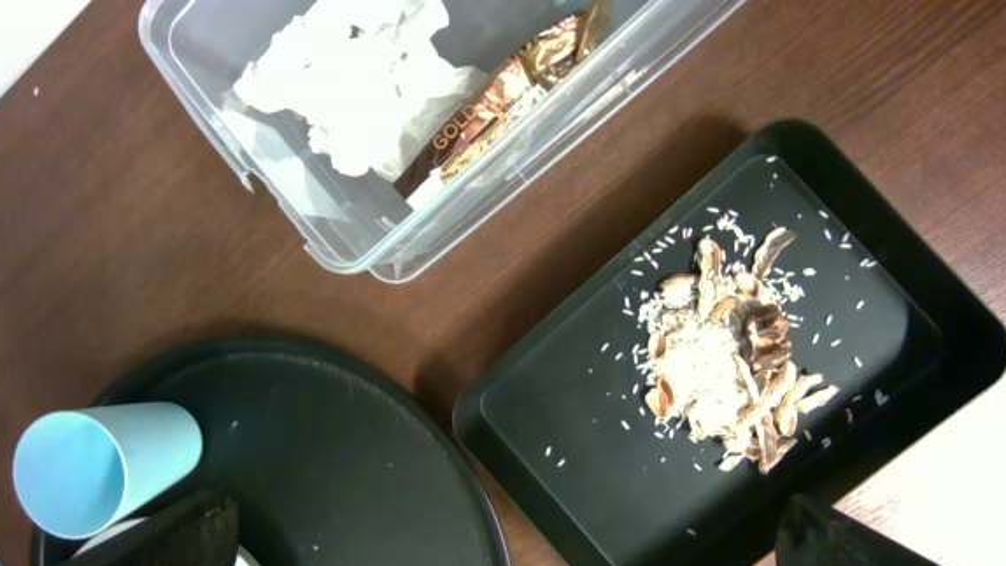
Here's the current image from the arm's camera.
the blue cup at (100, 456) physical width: 2.7 inches.
